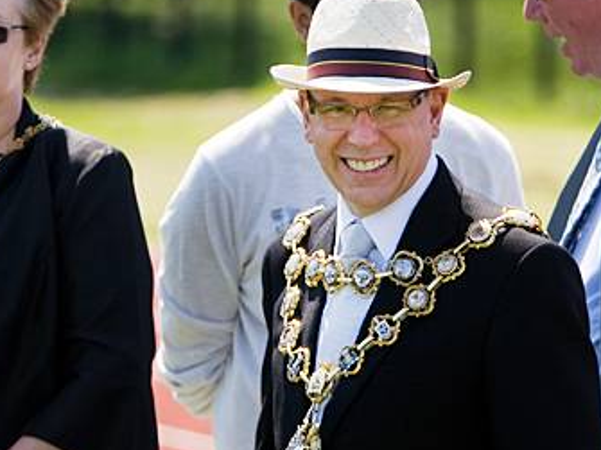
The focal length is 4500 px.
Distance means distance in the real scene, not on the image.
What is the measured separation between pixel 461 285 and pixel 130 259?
186 centimetres

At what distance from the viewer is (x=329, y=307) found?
7.74m

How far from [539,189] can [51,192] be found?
101 feet

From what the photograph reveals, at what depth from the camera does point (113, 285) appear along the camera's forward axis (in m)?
9.10

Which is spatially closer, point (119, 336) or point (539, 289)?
point (539, 289)

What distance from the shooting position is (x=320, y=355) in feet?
25.1

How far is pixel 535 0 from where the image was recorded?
28.5 feet

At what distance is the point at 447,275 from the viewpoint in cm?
743

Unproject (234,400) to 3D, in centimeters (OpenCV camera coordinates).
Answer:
(-16, 41, 1059)

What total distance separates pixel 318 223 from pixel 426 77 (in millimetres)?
580

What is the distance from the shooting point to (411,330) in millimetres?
7430

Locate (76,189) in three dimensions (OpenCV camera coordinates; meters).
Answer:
(-0.46, -0.07, 9.14)

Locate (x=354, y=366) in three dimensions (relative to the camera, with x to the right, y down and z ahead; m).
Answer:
(0.09, 0.24, 7.48)

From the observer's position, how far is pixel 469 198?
7.69m

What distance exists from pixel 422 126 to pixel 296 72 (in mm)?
447

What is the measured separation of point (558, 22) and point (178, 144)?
41.2 metres

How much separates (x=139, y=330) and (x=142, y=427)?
0.66 ft

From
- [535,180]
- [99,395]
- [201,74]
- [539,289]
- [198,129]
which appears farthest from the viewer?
[201,74]

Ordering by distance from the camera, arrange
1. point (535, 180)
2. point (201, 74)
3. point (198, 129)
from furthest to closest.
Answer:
point (201, 74)
point (198, 129)
point (535, 180)

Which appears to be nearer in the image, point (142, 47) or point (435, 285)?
point (435, 285)

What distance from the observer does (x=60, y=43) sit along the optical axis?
7019 cm

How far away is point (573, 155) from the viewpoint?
44.6 metres
